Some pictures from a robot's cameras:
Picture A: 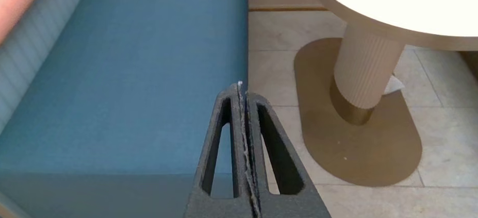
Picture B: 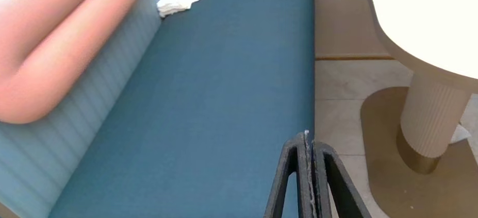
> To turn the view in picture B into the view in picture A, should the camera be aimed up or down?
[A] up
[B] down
B
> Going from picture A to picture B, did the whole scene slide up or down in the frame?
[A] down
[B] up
A
